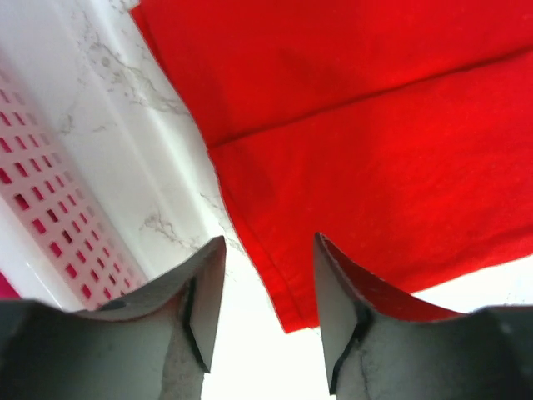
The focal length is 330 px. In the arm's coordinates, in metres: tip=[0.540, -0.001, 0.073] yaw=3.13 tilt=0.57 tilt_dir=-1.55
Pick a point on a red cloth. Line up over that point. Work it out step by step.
Red cloth: pixel (367, 122)
Where the gripper would land: (270, 205)
Gap right in the image ≈ 0.054 m
Gap up in the image ≈ 0.049 m
Image right, in the arm's axes = (cos(yaw), sin(yaw)) = (cos(3.13), sin(3.13)) = (-1.000, 0.012)
Image up, in the arm's axes = (-sin(yaw), cos(yaw)) = (-0.012, -1.000)
Move = gap right × image right + gap up × image up = 0.054 × (-1.000, 0.012) + 0.049 × (-0.012, -1.000) = (-0.055, -0.048) m
Goal = tip + move = (0.540, -0.001) + (-0.055, -0.048) = (0.485, -0.049) m
Length of the move = √((-0.055)² + (-0.048)²) = 0.073 m
Lined up already (within 0.02 m)? 0.073 ≥ 0.02, so no
